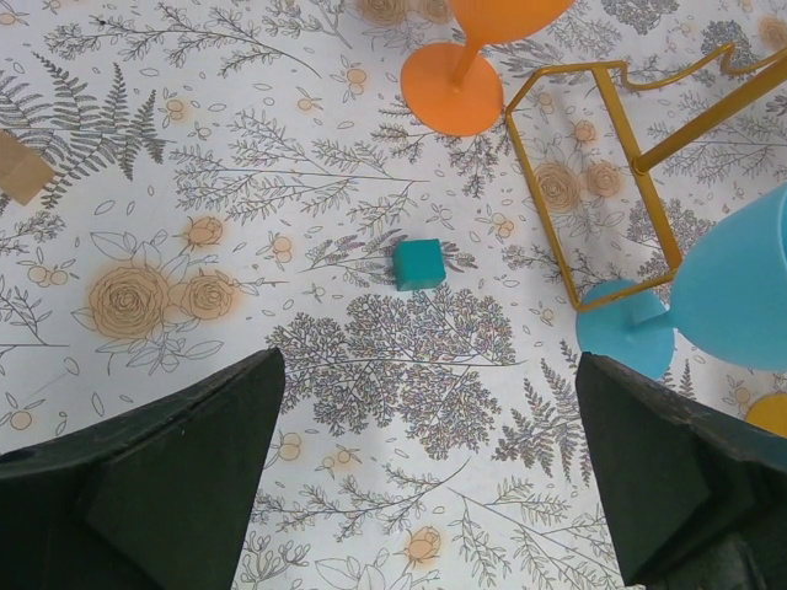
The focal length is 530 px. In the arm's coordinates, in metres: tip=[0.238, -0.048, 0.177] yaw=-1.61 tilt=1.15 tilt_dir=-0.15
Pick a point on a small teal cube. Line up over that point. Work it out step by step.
Small teal cube: at (419, 271)
Where the gripper would land: (361, 407)
Offset right in the image ≈ 0.028 m
Offset up in the image ≈ 0.077 m
Image right, in the arm's axes = (cos(yaw), sin(yaw)) = (cos(-1.61), sin(-1.61)) = (-0.039, -0.999)
Image up, in the arm's axes = (-sin(yaw), cos(yaw)) = (0.999, -0.039)
Move = offset right × image right + offset up × image up = 0.028 × (-0.039, -0.999) + 0.077 × (0.999, -0.039) = (0.076, -0.031) m
Goal = tip + move = (0.238, -0.048) + (0.076, -0.031) = (0.314, -0.079) m
Distance to move = √(0.076² + (-0.031)²) = 0.082 m
Lined up to begin with (within 0.02 m)? 0.082 ≥ 0.02, so no
